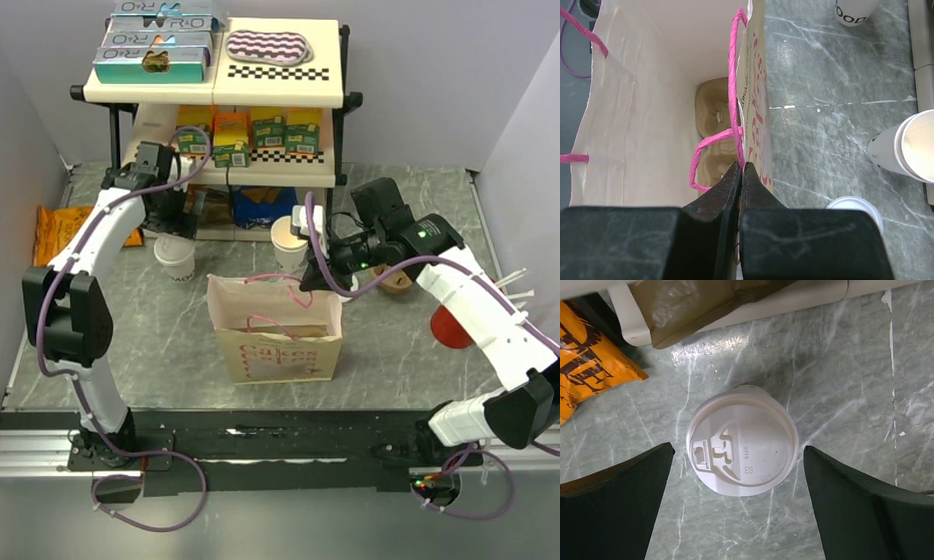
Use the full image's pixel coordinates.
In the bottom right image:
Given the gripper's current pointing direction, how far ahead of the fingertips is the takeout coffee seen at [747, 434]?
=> 0.019 meters forward.
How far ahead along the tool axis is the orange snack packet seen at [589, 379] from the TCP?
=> That'd be 0.102 meters.
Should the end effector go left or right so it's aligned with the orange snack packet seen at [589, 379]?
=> Pretty sure it's left.
